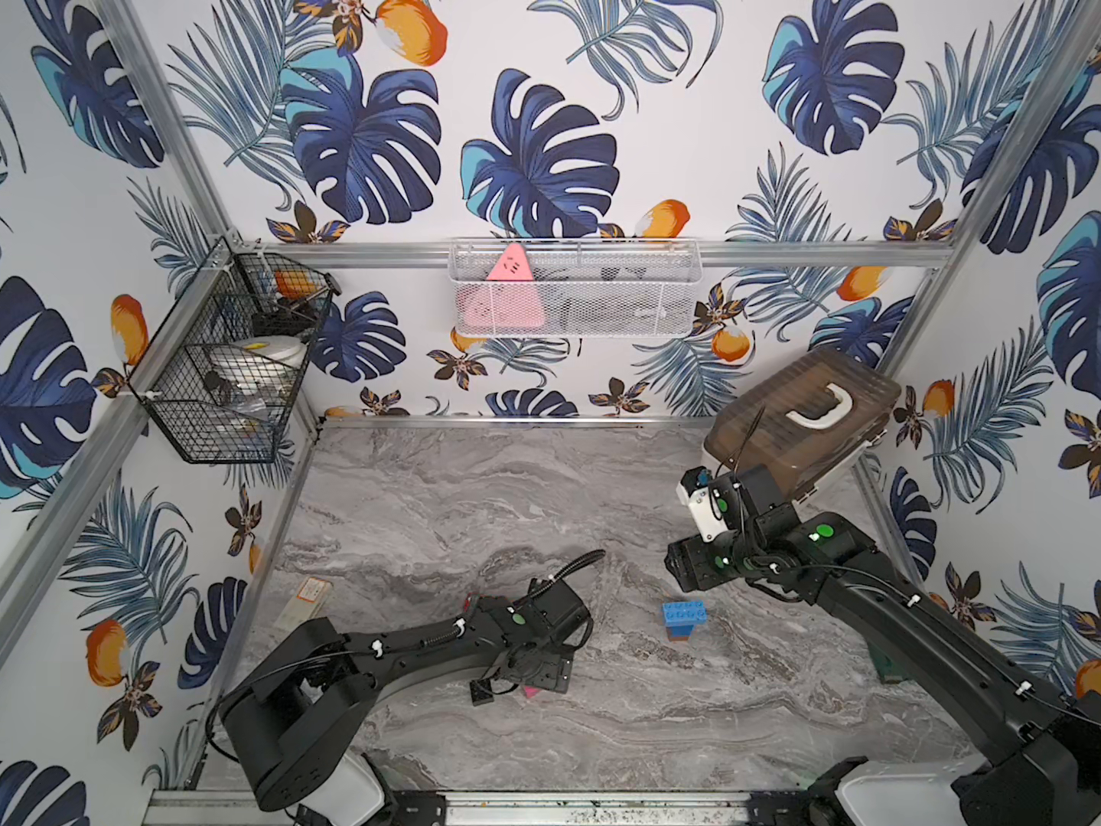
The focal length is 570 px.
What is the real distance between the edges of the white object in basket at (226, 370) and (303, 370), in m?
0.110
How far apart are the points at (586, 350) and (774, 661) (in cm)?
66.4
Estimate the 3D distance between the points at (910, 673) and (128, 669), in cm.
89.9
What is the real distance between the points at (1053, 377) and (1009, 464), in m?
0.138
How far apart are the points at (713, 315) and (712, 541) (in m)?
0.549
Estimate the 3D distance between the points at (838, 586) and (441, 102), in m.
0.797
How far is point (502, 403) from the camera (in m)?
1.262
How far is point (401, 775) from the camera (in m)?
0.807
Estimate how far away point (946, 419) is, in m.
0.989
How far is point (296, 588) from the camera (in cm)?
97.3
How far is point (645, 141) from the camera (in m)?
0.837
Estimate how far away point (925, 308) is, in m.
1.014
